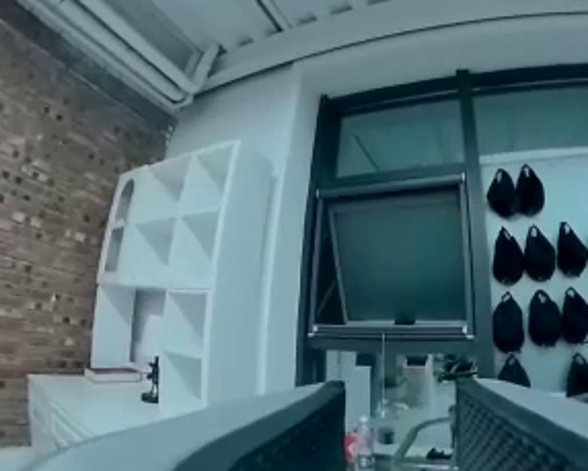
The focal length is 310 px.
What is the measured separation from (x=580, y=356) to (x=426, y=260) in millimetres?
930

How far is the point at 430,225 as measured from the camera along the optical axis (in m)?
1.562

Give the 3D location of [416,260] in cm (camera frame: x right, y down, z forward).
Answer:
(66.0, 14.1, 161.2)

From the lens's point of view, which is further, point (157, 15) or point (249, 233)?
point (157, 15)

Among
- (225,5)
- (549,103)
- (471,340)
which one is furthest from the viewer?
(225,5)

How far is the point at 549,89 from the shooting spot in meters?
1.342

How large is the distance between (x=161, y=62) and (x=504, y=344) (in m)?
2.448

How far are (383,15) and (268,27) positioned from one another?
78.4 centimetres

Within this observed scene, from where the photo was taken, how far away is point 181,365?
131.5cm

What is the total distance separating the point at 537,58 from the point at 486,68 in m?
0.320

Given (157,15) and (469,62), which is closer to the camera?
(469,62)

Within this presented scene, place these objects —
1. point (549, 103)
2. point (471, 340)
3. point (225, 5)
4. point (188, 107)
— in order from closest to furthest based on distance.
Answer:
point (471, 340) → point (549, 103) → point (225, 5) → point (188, 107)

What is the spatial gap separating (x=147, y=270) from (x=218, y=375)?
68.5 cm

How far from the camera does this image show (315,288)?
1.703 meters

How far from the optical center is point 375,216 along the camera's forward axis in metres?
1.754

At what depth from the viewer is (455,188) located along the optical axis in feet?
4.695

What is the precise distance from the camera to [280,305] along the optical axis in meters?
1.556

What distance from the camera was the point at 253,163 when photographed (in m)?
1.488

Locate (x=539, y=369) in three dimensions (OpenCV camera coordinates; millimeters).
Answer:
(1056, 641, 1038)

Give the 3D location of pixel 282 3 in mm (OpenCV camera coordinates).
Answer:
(-160, -1409, 1700)

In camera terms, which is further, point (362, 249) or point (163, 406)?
point (362, 249)

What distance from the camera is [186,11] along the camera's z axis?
6.043 ft

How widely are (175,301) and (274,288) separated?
0.444 meters
